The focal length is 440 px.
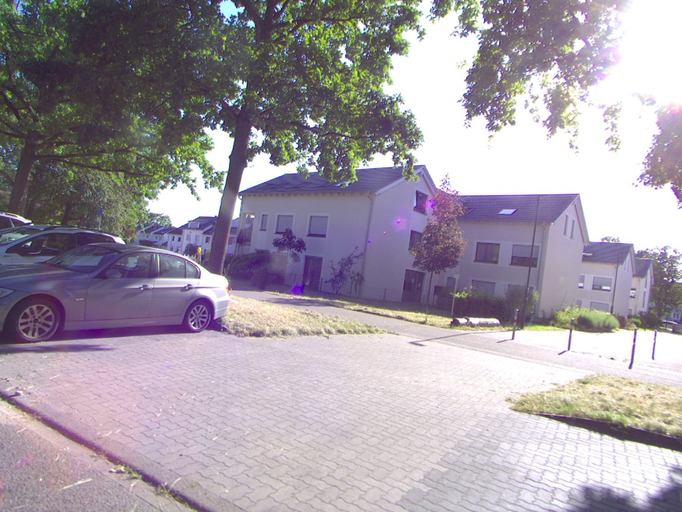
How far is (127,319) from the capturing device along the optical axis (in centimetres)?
692

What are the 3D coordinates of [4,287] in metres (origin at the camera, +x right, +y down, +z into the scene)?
(-4.30, 0.39, 5.58)

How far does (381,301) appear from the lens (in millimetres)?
27536

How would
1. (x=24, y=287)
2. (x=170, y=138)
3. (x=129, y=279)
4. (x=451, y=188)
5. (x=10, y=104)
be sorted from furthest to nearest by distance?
(x=451, y=188) > (x=10, y=104) > (x=170, y=138) > (x=129, y=279) > (x=24, y=287)

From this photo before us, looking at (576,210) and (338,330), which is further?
(576,210)

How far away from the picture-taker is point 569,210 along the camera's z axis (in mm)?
34421

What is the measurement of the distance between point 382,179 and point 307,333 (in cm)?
2354

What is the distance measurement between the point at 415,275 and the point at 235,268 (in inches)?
598

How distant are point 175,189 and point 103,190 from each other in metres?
19.6

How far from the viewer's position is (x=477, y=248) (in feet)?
114

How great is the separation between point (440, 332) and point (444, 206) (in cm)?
1547

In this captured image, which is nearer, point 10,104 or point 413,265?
point 10,104

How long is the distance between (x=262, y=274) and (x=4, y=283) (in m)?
20.8

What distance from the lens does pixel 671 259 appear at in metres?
74.8

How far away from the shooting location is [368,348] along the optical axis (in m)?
9.18

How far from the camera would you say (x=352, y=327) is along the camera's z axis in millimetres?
11662

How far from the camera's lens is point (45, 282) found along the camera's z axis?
590 cm

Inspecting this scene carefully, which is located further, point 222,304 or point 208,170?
point 208,170

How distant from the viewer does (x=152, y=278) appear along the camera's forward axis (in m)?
7.33

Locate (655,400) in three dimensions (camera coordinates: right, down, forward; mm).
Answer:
(4800, 2131, 6823)

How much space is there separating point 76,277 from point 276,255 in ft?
95.2

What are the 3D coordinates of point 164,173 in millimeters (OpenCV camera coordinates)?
(-8566, -3854, 21470)

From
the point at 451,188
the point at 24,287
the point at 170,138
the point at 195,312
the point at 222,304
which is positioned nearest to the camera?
the point at 24,287
